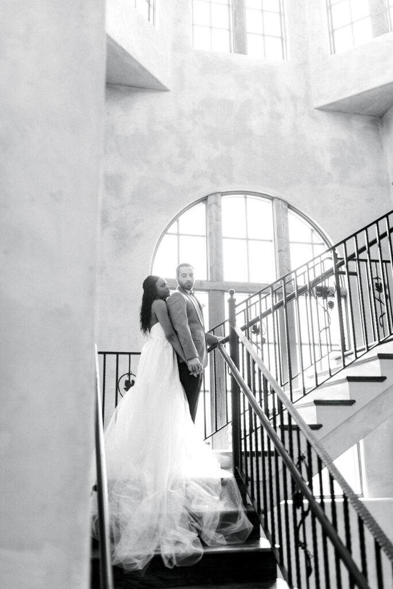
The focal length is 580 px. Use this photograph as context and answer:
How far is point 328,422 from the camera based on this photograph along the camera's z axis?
3.85 meters

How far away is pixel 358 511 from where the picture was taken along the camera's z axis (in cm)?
217

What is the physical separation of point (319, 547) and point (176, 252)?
3438mm

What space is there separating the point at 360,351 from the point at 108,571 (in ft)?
10.7

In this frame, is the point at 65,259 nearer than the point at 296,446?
Yes

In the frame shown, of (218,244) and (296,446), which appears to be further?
(218,244)

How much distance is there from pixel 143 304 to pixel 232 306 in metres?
0.62

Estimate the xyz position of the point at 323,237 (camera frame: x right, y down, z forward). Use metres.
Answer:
(1.55, -0.70, 7.02)

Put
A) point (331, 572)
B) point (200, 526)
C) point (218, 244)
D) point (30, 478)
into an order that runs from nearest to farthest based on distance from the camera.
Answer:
point (30, 478)
point (200, 526)
point (331, 572)
point (218, 244)

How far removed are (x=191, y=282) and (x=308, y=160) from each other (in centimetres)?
386

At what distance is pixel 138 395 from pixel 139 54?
4493 mm

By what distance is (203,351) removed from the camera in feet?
12.8

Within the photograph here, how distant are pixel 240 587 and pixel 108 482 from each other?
833 mm

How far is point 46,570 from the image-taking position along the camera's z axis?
1084mm

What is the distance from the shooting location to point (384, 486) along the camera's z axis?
19.7ft

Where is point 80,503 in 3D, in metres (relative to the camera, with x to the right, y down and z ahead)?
(-0.22, 0.40, 1.11)

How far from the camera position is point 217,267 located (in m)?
6.67

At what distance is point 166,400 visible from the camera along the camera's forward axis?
3.45m

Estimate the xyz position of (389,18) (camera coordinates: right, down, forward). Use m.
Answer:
(2.52, -3.60, 7.50)

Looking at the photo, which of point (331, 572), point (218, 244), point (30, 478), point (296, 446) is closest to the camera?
point (30, 478)

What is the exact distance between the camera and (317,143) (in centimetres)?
726

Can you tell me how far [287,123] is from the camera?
286 inches

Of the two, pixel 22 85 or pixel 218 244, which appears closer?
pixel 22 85
